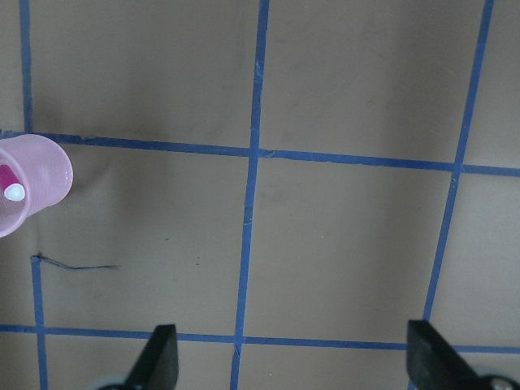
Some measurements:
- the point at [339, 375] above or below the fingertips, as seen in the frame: below
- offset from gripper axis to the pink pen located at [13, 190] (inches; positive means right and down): -8.5, -1.9
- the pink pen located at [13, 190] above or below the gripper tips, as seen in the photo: above
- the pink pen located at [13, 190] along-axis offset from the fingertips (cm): 15.2
